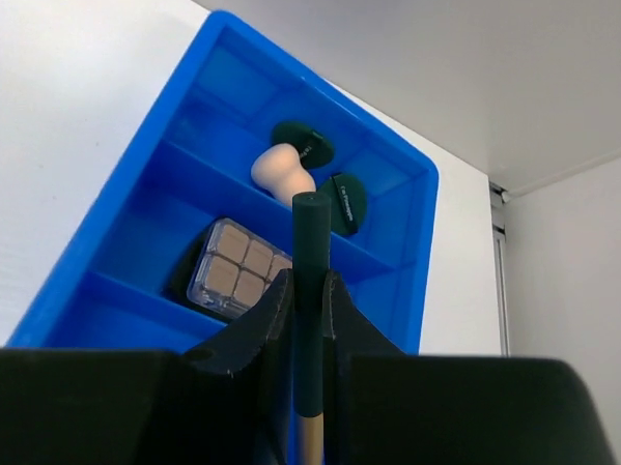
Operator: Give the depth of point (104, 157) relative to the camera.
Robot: 267 millimeters
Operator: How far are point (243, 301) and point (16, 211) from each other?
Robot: 137 millimeters
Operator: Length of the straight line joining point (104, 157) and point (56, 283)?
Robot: 132 millimeters
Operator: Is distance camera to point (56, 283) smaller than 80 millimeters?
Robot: no
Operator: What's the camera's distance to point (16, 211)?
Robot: 233 millimeters
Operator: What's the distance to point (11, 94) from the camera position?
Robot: 249 millimeters
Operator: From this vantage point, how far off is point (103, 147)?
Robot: 269 millimeters
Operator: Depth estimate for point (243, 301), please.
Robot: 247 millimeters
